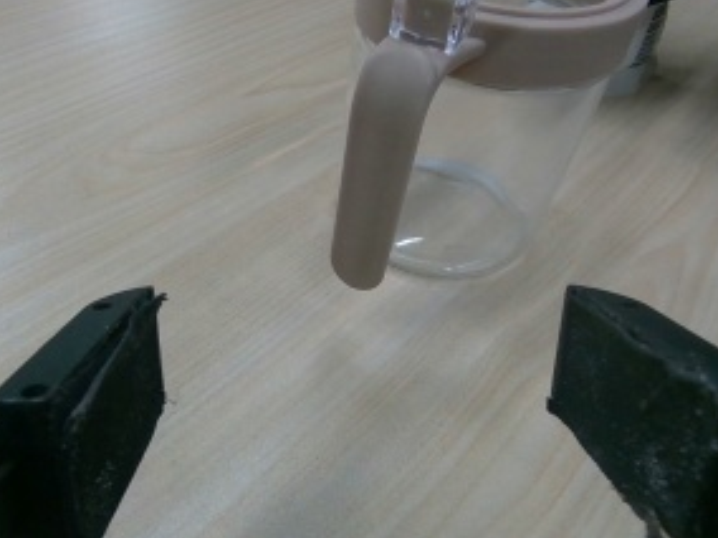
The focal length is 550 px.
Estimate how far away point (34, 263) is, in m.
0.190
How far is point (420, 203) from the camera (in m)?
0.175
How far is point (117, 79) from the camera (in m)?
0.279
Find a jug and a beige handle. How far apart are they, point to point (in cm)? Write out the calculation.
Jug: at (527, 34), depth ≈ 12.9 cm
Beige handle: at (408, 69), depth ≈ 12.1 cm
Gap across the image ≈ 3.2 cm
Depth gap = 12.9 − 12.1 = 0.8 cm
Straight-line distance = √(gap across the image² + depth gap²) = √(3.2² + 0.8²) = 3.3 cm
